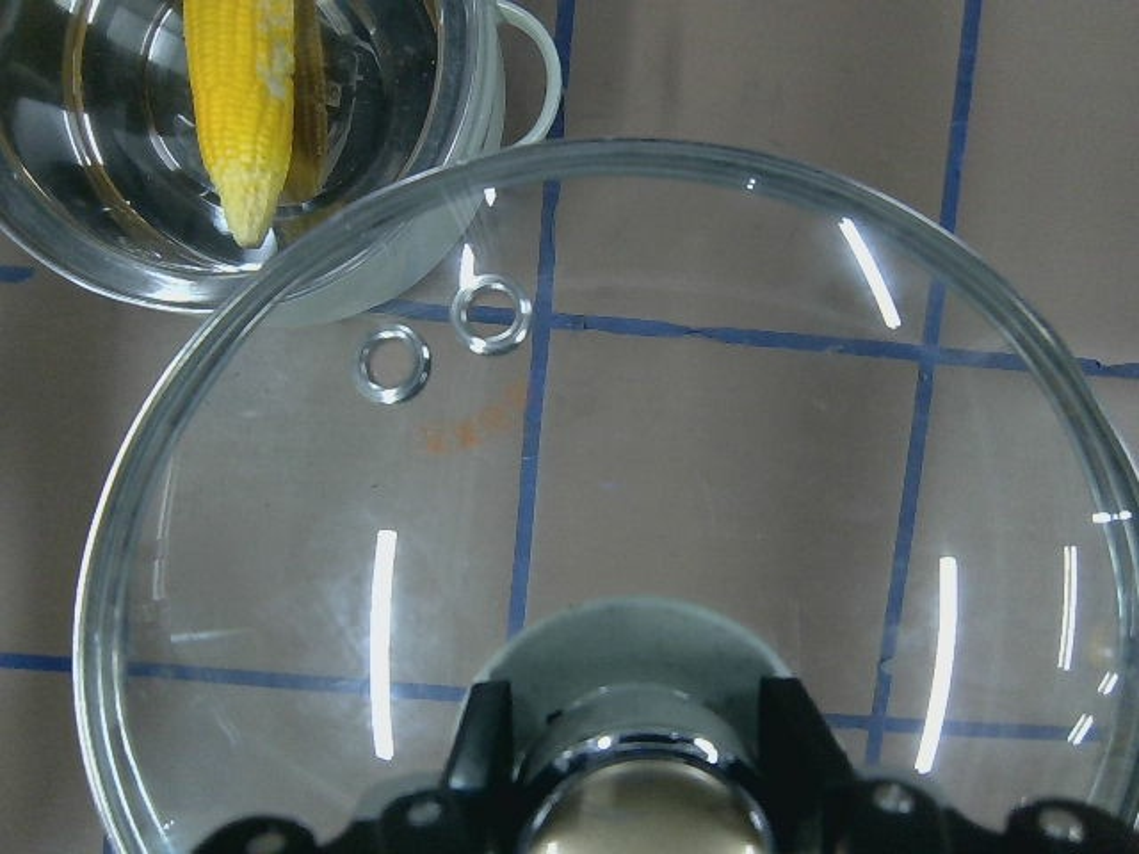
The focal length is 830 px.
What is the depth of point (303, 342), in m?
0.455
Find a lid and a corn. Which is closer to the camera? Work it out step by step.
Lid: at (666, 378), depth ≈ 50.0 cm
Corn: at (239, 40), depth ≈ 39.7 cm
Comparison: 39.7 < 50.0
Closer to the camera: corn
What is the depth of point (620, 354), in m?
0.498
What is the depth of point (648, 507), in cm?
50.9
